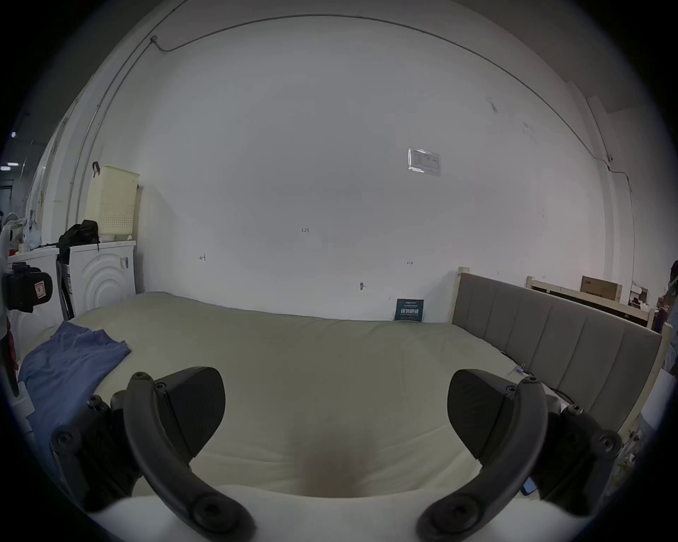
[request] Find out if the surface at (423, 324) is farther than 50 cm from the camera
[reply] Yep.
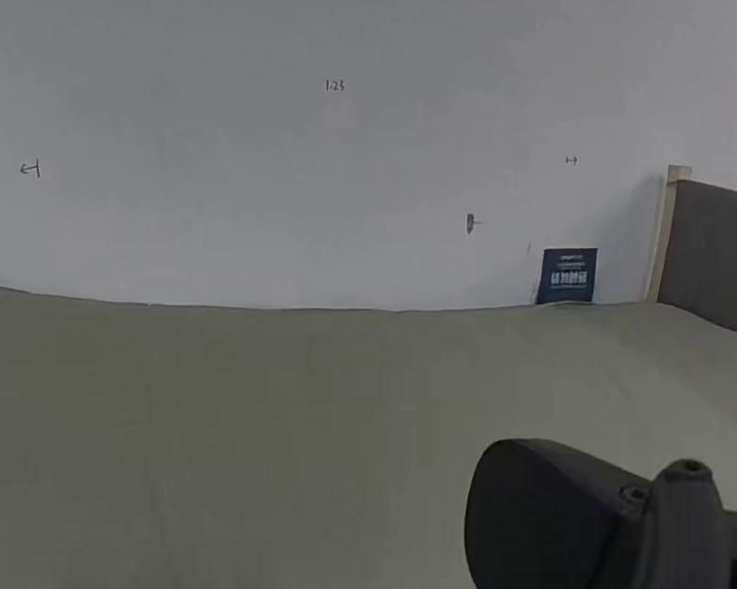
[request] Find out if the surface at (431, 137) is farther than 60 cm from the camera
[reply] Yep.
